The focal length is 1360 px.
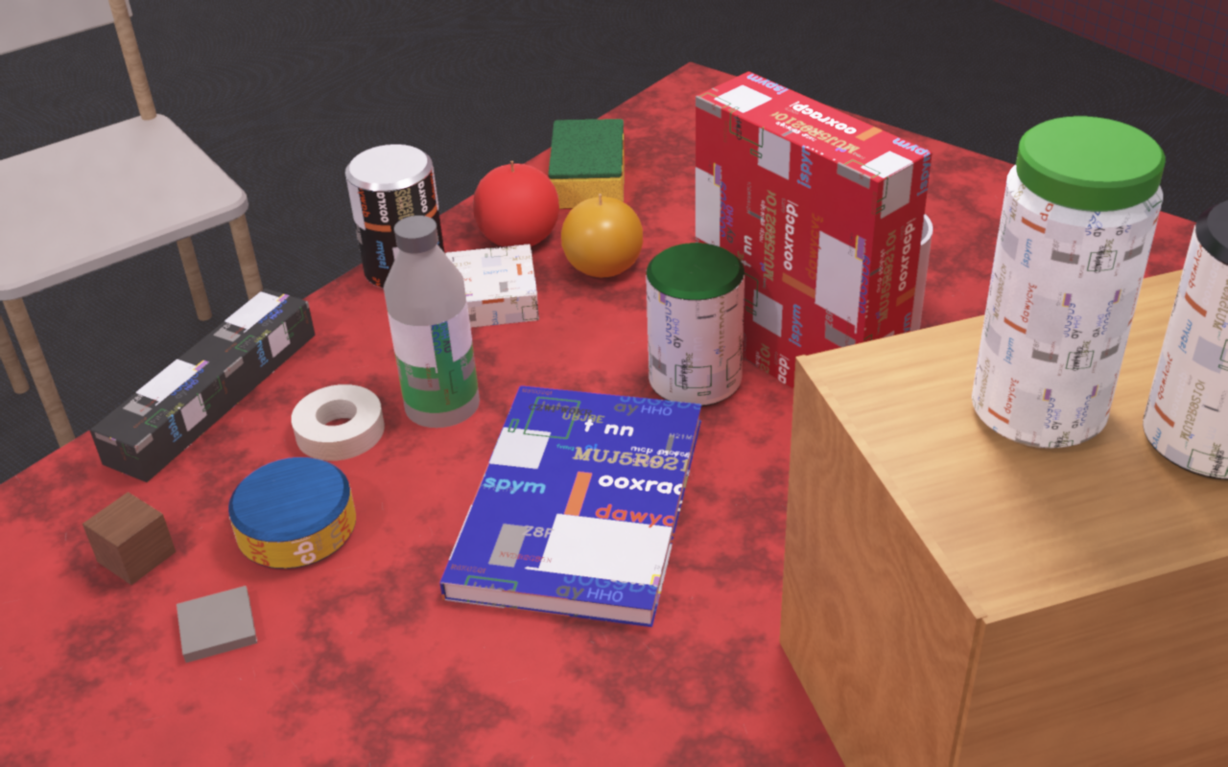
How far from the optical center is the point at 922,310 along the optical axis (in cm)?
115.7

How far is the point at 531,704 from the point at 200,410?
382mm

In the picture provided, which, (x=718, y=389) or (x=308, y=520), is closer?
(x=308, y=520)

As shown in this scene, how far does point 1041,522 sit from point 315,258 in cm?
251.9

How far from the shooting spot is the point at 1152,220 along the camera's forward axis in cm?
59.5

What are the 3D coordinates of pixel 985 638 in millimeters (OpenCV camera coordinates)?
(162, 111, 594)

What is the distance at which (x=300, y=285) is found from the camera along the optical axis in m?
2.901

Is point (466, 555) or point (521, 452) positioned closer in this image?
point (466, 555)

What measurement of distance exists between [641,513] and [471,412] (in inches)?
7.36

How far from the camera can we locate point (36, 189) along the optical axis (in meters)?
2.343

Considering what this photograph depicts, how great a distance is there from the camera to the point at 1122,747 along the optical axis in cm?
68.9

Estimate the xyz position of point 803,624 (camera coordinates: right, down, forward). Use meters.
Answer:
(0.115, 0.146, 0.826)

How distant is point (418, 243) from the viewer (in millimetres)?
972

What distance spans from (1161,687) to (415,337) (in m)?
0.566

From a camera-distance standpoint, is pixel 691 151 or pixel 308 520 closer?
pixel 308 520

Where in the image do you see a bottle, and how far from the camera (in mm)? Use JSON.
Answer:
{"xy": [430, 328], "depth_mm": 1001}

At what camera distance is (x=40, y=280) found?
7.016 ft

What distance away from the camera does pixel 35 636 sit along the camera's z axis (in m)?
0.911

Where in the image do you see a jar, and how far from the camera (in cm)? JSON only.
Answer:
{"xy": [1066, 279], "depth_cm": 60.4}
